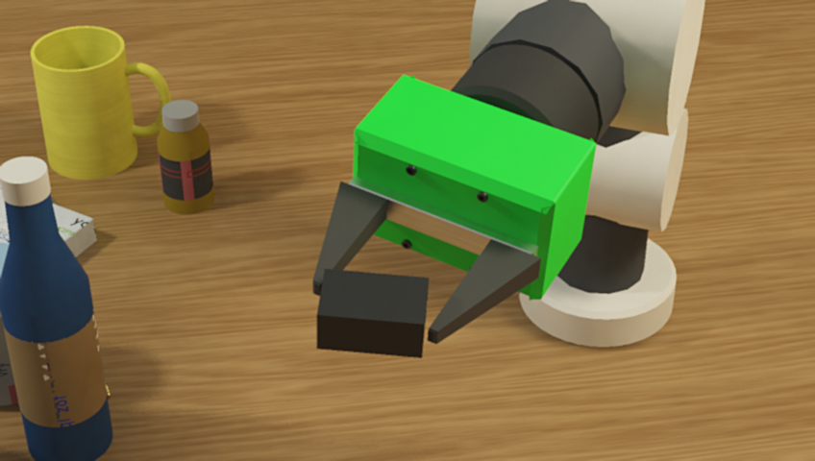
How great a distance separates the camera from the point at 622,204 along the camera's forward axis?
3.660ft

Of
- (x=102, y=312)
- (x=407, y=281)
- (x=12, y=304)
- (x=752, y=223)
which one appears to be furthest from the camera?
(x=752, y=223)

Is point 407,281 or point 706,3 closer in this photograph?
point 407,281

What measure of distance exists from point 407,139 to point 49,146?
768mm

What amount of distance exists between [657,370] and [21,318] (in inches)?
18.45

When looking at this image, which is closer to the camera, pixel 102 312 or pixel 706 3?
pixel 102 312

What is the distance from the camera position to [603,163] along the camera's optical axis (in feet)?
3.630

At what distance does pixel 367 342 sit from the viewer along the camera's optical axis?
62.6 centimetres

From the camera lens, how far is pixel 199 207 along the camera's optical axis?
1.327 m

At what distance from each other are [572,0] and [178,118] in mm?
599

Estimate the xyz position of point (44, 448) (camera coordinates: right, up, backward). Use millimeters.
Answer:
(-251, -150, -1072)

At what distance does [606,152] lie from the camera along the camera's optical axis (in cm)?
110.6

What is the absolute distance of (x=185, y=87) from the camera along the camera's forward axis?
1.499 metres

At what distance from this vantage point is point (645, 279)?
1197 millimetres

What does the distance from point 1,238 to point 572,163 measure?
720 millimetres

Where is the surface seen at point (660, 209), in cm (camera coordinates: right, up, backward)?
(18.1, 1.5, -110.7)

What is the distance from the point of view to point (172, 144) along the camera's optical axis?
1.290m
